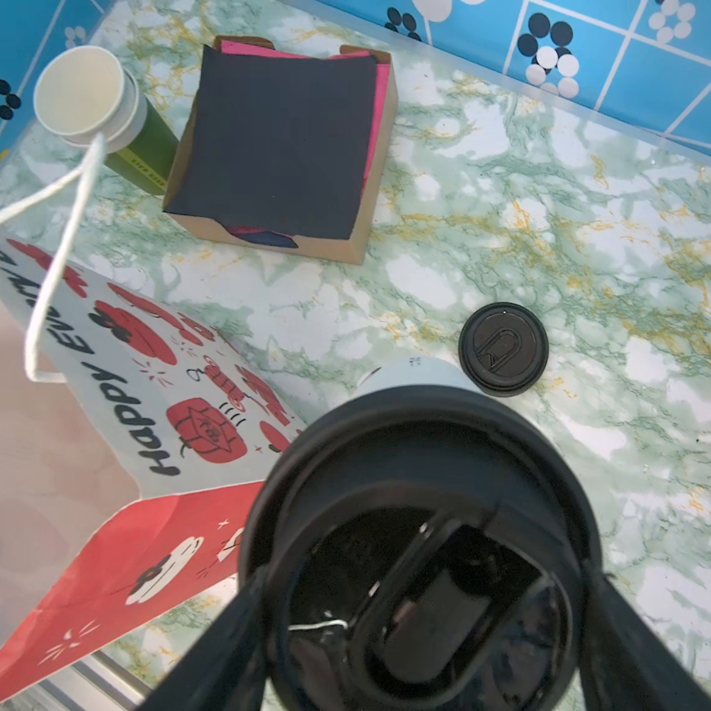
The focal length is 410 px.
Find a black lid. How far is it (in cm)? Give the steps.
Location: (502, 336)
Endpoints: (471, 316), (536, 380)
Apparent span = sqrt((536 - 471)^2 + (380 - 316)^2) = 91 px
Actual span: about 8.5 cm
Distance = focal length * actual span / apparent span = 410 * 8.5 / 91 = 38.3 cm
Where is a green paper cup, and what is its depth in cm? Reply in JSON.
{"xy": [88, 97], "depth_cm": 37.6}
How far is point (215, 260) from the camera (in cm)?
46.1
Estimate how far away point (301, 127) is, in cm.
43.3
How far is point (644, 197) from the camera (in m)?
0.45
